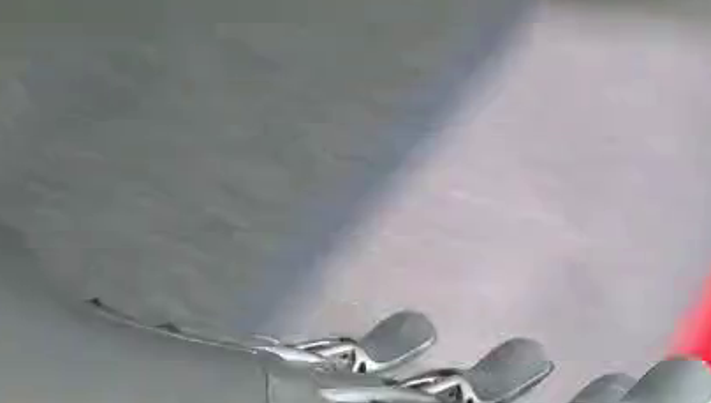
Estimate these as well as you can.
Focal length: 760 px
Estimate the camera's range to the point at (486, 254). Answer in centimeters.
Close to 160.5 centimeters.
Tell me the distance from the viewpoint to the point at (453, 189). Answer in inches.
Roughly 60.9 inches from the viewpoint.
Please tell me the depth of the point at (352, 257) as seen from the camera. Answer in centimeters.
It's roughly 143.5 centimeters from the lens.
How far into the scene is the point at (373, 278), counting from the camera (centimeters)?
Close to 146.3 centimeters.
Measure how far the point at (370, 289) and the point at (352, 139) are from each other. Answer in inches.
They're about 11.2 inches apart.
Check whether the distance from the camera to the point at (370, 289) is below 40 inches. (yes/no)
No
